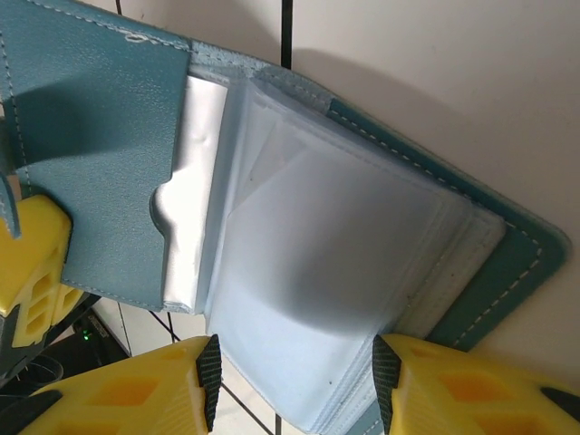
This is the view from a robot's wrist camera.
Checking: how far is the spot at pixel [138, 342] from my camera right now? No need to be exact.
Depth: 31 cm.

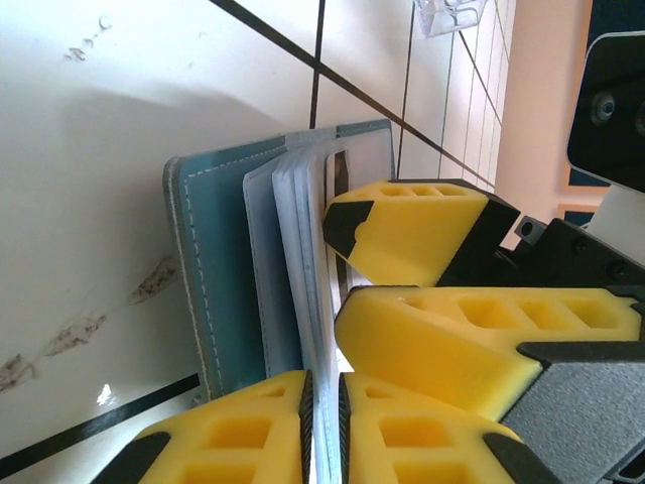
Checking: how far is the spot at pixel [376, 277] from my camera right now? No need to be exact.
Depth: 15 cm.

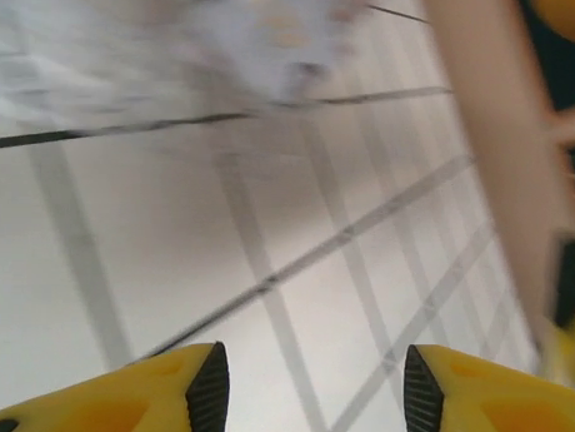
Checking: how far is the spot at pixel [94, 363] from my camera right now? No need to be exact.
Depth: 20 cm.

